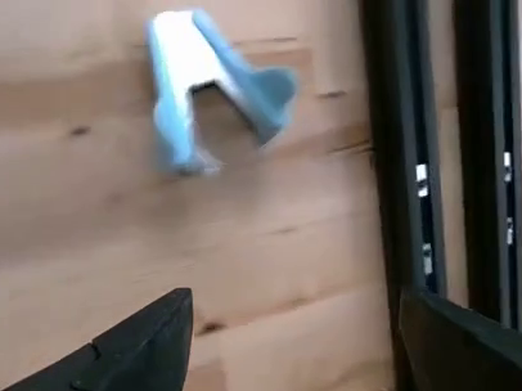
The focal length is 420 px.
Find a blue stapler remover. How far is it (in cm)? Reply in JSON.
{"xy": [194, 58], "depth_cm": 14.2}
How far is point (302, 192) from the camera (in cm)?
18.5
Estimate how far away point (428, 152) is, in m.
0.188
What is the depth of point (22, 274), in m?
0.144
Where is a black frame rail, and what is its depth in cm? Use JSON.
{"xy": [489, 72], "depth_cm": 19.8}
